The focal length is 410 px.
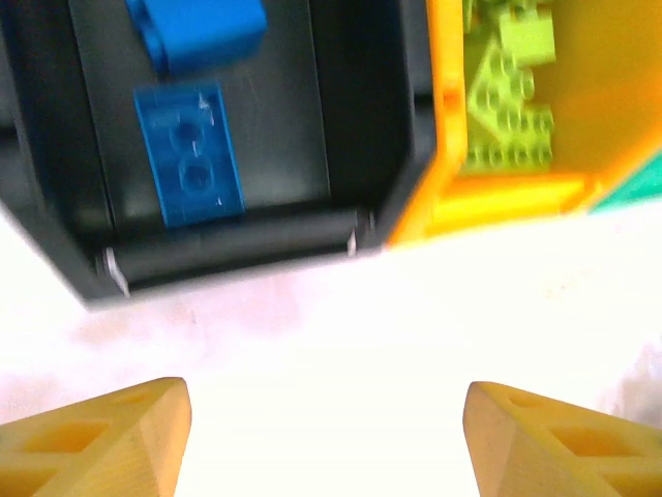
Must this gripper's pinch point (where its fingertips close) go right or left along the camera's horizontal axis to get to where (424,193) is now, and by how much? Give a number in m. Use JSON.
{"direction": "right", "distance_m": 0.035}

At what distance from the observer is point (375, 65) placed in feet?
0.457

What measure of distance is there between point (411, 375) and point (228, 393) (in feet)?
0.342

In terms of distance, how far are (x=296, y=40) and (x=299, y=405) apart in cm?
18.0

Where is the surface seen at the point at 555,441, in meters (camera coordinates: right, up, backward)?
(0.037, -0.030, -0.065)

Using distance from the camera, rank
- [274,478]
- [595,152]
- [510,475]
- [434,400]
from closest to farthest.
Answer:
1. [510,475]
2. [595,152]
3. [274,478]
4. [434,400]

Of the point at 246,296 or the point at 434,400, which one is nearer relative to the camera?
the point at 246,296

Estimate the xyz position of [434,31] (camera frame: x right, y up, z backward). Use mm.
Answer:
(34, 67, -122)

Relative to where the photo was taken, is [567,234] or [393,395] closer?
[393,395]

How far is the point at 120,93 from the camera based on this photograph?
164 millimetres

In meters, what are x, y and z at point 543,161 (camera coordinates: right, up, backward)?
(0.115, 0.048, -0.212)

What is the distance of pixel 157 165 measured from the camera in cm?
15.4

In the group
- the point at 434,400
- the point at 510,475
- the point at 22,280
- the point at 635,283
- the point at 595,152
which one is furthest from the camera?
the point at 635,283

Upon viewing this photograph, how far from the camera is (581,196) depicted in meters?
0.201

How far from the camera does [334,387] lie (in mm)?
221

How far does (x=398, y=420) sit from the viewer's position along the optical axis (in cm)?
23.9

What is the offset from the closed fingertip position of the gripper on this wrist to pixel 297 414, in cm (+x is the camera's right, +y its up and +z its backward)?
(-1.5, -5.2, -12.3)

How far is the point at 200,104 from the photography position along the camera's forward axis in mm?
155

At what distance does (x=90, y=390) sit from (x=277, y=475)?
0.106 metres

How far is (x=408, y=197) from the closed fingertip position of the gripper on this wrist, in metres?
0.080

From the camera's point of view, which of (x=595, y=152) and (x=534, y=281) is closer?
(x=595, y=152)

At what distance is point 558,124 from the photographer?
21.1 centimetres

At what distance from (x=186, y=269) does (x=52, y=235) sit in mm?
51

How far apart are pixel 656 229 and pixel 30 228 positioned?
362 mm

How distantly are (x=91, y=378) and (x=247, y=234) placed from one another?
0.104 m

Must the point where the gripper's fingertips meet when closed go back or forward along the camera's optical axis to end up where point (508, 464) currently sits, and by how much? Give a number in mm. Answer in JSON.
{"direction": "back", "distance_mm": 20}

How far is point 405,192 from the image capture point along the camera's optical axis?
14.3cm
